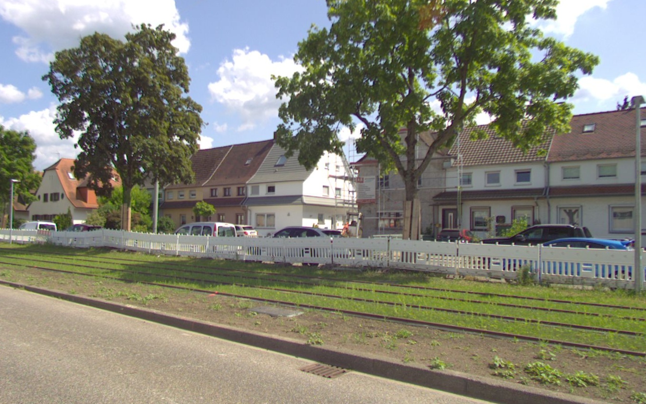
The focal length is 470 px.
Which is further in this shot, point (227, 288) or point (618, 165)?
point (618, 165)

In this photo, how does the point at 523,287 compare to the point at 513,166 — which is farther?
the point at 513,166

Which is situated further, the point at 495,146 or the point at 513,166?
the point at 495,146

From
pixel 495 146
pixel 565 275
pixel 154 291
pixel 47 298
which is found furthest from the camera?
pixel 495 146

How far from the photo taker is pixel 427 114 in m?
19.1

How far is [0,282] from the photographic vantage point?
11247 mm

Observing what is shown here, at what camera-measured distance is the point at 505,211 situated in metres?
31.6

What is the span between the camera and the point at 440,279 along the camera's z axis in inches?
567

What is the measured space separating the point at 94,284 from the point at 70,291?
6.95 feet

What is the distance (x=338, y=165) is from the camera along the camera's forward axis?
45.5 m

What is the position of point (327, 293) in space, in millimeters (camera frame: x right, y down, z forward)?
(82, 2043, 10939)

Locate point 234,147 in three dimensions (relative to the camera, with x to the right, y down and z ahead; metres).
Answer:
(-9.86, -5.88, 51.65)

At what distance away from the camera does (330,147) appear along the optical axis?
56.3 ft

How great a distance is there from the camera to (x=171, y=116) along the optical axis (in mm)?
29536

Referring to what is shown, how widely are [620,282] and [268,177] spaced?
112 feet

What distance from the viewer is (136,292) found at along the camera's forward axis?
34.1 feet

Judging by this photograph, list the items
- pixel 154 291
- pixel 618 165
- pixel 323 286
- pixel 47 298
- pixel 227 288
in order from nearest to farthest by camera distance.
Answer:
pixel 47 298
pixel 154 291
pixel 227 288
pixel 323 286
pixel 618 165

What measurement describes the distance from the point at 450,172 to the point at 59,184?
47.7 m

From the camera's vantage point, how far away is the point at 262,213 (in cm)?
4295

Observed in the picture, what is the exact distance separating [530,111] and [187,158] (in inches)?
641

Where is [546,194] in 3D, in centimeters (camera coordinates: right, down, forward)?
(1323, -42, 3013)

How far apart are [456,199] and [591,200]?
7375 millimetres

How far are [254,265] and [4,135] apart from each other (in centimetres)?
2932
